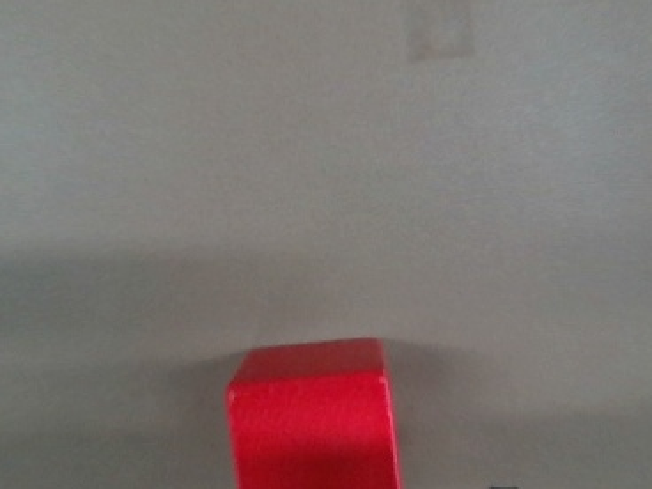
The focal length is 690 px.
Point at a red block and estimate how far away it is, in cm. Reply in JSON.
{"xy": [309, 404], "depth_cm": 20.5}
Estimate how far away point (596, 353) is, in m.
0.249
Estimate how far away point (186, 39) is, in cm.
24.1
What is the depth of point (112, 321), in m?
0.249
